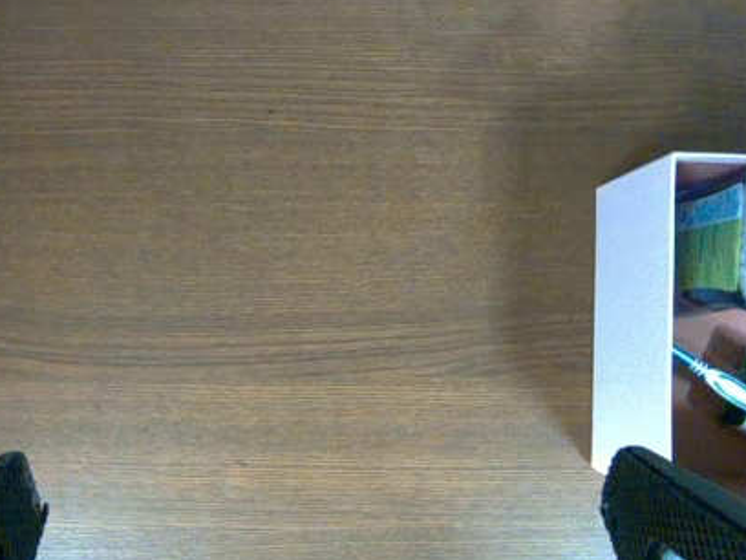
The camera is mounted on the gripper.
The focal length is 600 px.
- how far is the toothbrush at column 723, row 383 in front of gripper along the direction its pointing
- 23.4 cm
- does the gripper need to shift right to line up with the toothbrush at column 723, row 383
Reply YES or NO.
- YES
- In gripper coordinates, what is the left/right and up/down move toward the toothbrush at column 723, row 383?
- right 24.7 cm, down 15.5 cm
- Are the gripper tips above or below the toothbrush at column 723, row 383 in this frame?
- below
